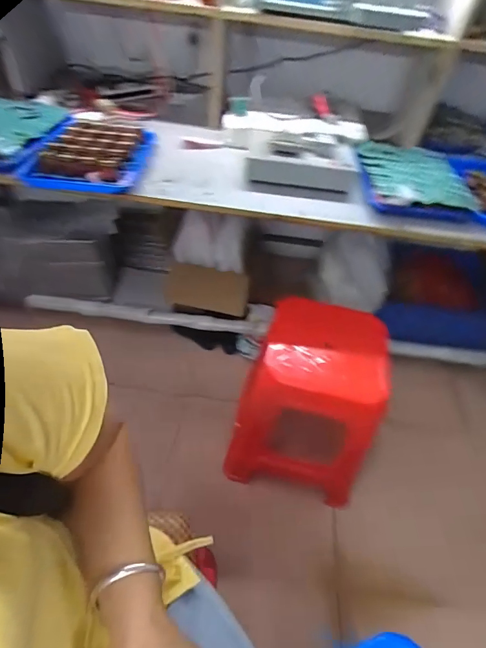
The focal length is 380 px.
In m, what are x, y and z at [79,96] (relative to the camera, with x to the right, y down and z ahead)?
(-0.543, -0.753, 1.243)

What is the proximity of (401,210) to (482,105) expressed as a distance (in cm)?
60.6

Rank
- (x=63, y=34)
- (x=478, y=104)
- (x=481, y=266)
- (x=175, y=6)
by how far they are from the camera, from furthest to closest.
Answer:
1. (x=481, y=266)
2. (x=63, y=34)
3. (x=478, y=104)
4. (x=175, y=6)

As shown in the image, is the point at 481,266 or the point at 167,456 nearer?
the point at 167,456

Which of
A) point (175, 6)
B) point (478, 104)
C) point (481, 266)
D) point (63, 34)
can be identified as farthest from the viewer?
point (481, 266)

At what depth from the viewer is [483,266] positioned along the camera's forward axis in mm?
1754

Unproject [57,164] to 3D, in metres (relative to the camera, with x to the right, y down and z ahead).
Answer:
(-0.441, -0.378, 0.889)

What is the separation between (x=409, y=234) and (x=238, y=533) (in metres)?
0.935

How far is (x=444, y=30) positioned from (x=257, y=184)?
1.933ft

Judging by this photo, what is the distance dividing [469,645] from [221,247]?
1454 millimetres

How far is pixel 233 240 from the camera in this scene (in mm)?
1429

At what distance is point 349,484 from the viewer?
1.032 metres

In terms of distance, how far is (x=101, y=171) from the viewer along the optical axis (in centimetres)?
87.5

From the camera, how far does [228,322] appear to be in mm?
1395

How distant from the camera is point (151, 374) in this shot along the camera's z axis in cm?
136.0

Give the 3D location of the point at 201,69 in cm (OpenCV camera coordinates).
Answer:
(-14.8, -91.8, 135.4)

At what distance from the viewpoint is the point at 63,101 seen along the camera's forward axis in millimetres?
1281

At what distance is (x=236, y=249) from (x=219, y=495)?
864 millimetres

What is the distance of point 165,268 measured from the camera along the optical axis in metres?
1.794

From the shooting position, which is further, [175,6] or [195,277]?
[195,277]

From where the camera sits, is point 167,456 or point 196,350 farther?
point 196,350

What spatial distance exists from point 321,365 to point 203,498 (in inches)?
22.65

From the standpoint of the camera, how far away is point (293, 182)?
961 millimetres
